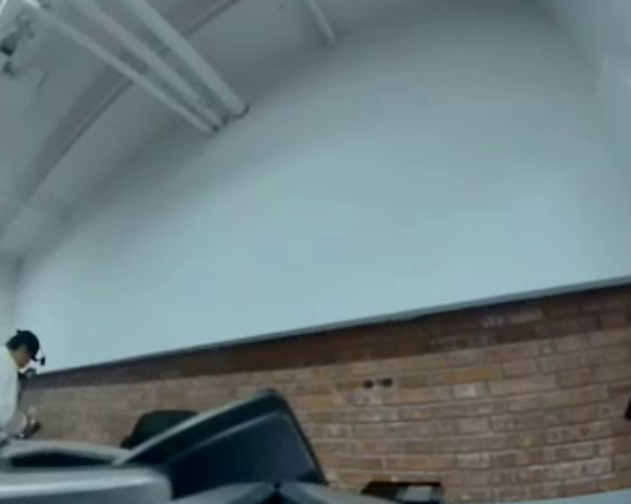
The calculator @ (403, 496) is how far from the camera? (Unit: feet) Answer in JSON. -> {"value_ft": 2.3}
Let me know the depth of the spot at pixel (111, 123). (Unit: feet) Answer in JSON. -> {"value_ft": 6.4}
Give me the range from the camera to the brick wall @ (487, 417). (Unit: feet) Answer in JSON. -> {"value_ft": 2.7}
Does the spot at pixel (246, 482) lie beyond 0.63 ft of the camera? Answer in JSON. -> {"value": false}
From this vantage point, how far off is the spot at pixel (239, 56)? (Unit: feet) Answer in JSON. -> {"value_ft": 5.8}
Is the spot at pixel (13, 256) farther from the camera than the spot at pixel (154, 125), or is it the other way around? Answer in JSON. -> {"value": "spot at pixel (13, 256)"}
